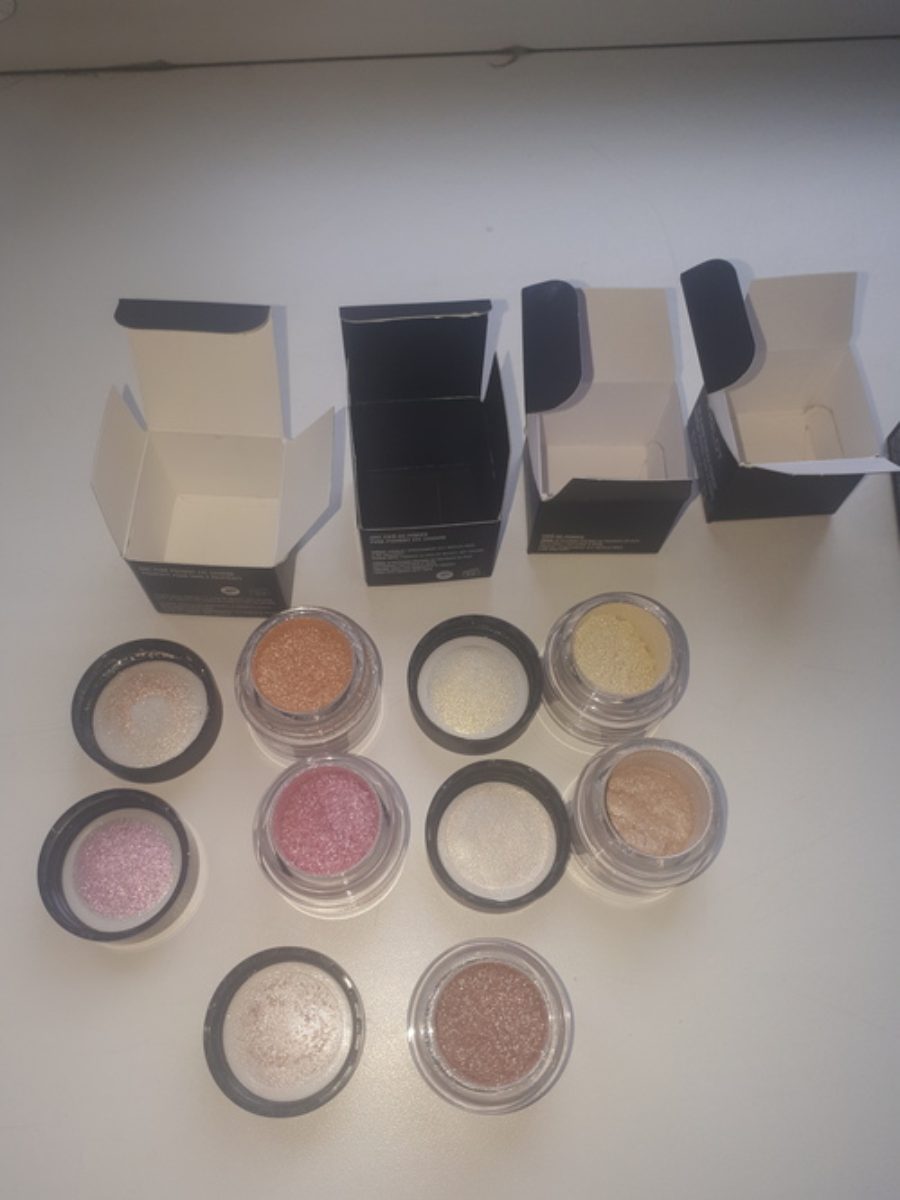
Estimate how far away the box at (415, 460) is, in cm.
25.1
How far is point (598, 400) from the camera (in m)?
0.23
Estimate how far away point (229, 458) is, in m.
0.22
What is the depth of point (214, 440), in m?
0.22
